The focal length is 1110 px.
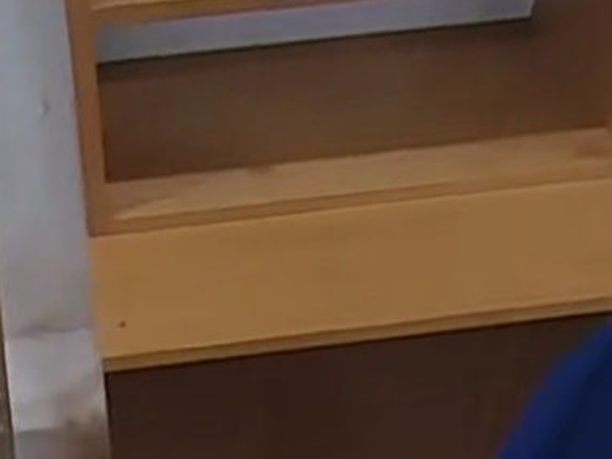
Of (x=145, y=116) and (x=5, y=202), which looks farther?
(x=5, y=202)

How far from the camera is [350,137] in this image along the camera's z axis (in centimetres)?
129.5

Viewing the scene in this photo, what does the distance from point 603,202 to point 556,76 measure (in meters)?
0.244

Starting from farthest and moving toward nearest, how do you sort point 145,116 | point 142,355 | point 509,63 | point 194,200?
point 509,63 > point 145,116 > point 194,200 > point 142,355

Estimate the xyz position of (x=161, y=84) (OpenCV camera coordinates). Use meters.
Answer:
(-0.152, -0.154, 1.167)

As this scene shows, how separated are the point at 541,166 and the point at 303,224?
0.252 m

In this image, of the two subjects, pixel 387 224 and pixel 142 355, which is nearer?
pixel 142 355

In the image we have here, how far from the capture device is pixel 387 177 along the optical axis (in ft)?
3.571

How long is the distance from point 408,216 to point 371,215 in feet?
0.120

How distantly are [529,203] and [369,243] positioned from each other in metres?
0.176

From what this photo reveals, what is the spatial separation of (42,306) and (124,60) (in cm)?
42.3

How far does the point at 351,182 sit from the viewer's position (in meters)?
1.081

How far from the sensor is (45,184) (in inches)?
52.30

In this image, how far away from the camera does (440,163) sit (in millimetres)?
1101

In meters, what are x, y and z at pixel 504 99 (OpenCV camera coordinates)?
(0.228, -0.152, 1.332)

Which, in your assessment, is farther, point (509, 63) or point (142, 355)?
point (509, 63)

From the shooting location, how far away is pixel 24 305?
144.2 centimetres

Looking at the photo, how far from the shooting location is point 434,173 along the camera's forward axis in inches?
43.24

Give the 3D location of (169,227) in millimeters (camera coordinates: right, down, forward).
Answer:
(-127, -1, 1037)

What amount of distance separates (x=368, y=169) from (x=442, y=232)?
0.092 meters

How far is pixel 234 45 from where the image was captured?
1.225 meters

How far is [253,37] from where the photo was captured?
1.225 meters

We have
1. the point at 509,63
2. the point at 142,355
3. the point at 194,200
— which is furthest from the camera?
the point at 509,63
